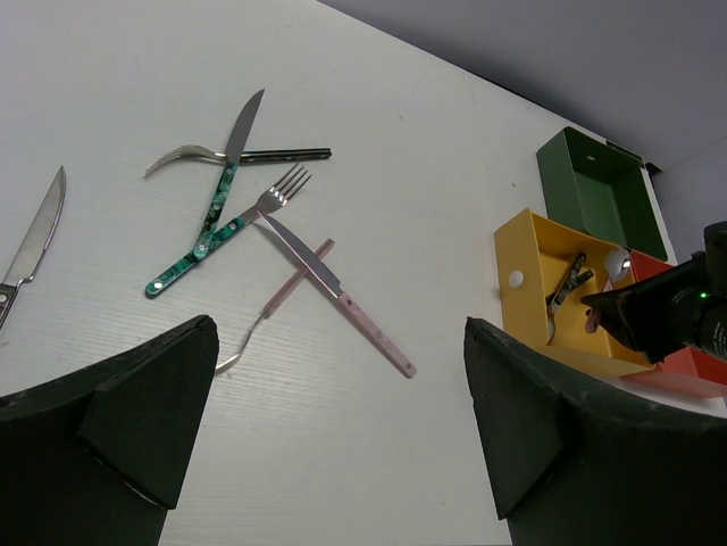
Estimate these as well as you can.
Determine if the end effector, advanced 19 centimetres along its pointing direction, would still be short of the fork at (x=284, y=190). yes
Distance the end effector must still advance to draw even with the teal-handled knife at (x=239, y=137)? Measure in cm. Approx. 35.3 centimetres.
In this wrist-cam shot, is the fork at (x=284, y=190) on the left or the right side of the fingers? Left, no doubt.
